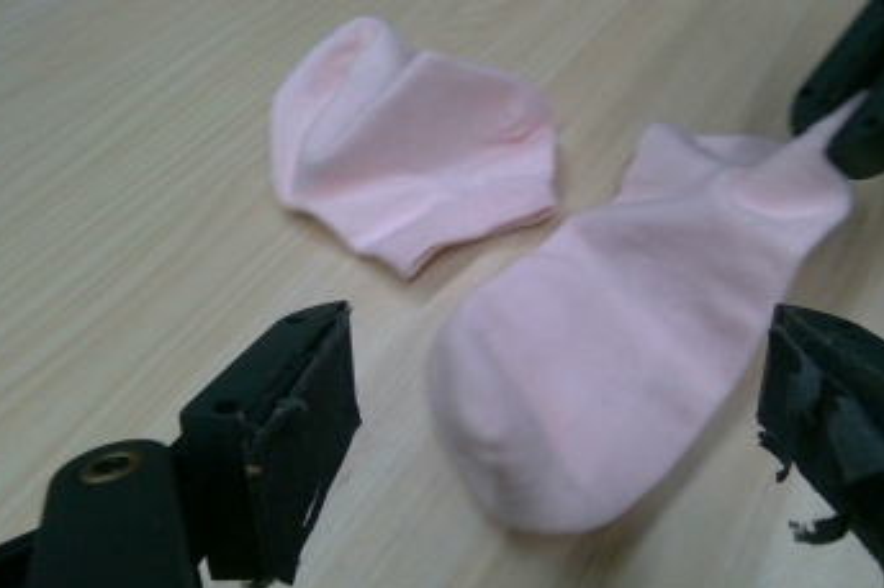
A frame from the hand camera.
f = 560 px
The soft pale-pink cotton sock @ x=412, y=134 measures 75 millimeters across.
